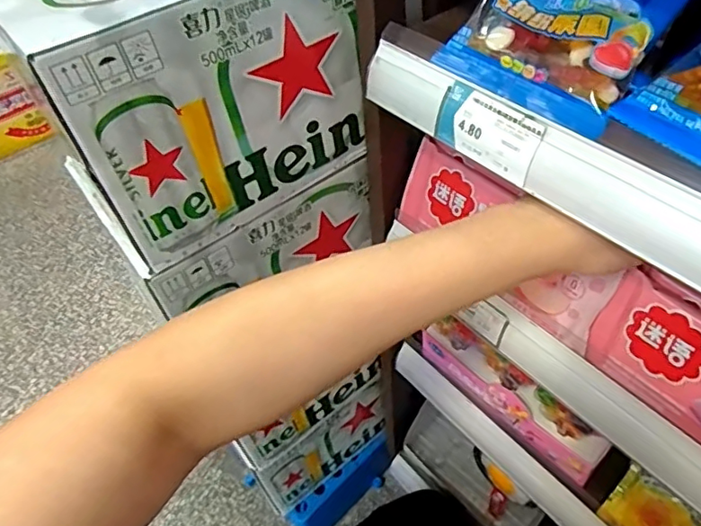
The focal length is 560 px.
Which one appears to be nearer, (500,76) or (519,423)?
(500,76)

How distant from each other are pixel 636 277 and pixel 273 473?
1.689 feet

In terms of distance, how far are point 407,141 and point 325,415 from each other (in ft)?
1.23

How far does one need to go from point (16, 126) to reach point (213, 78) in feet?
4.89

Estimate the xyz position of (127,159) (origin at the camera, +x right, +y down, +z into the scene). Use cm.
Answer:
(-13.8, -6.5, 35.1)

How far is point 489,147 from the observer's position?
1.060ft

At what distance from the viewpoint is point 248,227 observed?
0.45m

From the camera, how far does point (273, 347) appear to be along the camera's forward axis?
295 mm

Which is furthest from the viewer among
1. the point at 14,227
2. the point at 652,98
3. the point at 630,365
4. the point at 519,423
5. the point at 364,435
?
the point at 14,227

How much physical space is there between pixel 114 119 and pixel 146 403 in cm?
16.5

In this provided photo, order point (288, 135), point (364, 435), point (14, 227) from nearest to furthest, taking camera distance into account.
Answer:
point (288, 135)
point (364, 435)
point (14, 227)

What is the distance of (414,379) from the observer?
670 millimetres

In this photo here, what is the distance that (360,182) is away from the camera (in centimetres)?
49.8

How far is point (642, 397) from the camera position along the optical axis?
36.7cm

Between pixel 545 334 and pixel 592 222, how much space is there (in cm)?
14.2

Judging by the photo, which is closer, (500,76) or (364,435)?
(500,76)

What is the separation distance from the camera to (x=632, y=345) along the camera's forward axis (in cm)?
35.9

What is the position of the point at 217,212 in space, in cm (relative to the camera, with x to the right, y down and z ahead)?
(-9.7, -3.8, 41.6)

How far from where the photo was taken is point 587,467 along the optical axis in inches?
19.97

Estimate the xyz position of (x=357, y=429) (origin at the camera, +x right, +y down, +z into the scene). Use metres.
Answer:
(0.012, 0.228, 0.793)

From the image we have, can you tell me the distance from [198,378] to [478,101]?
219mm

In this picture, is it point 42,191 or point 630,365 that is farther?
point 42,191

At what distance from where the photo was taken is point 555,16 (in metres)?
0.31
